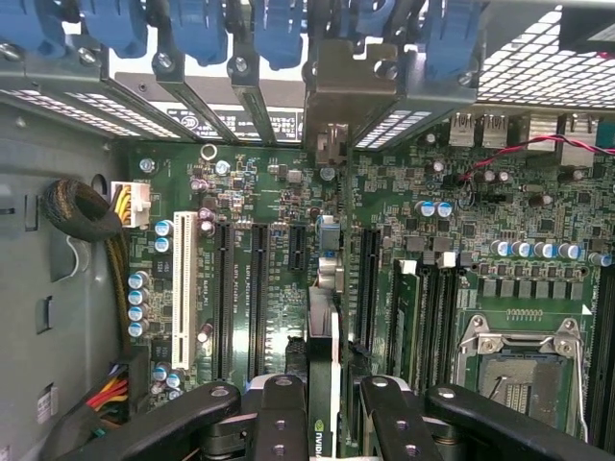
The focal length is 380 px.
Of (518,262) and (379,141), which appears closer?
(379,141)

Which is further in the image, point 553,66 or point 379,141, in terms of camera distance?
point 379,141

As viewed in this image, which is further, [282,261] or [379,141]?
[282,261]

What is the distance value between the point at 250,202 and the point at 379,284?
0.09 metres

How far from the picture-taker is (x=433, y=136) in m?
0.20

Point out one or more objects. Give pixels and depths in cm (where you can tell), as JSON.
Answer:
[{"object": "gpu", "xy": [324, 331]}, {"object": "motherboard", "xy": [258, 181], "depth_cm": 21.2}]

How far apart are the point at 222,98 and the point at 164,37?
1.08 inches

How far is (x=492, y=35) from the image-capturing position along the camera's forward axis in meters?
0.11

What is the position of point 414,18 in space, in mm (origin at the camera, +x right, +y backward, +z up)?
(27, -94, 54)

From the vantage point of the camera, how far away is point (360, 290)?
0.22m

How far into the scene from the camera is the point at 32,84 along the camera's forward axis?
0.11 m

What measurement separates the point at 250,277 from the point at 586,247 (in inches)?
7.77

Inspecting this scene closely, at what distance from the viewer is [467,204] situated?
0.708ft

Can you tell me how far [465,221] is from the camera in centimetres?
21.7

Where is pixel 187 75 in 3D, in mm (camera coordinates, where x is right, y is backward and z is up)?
(-33, -103, 44)

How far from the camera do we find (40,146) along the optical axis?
0.15 metres

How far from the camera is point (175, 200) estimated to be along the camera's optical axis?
211 mm

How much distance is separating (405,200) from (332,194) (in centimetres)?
4.1
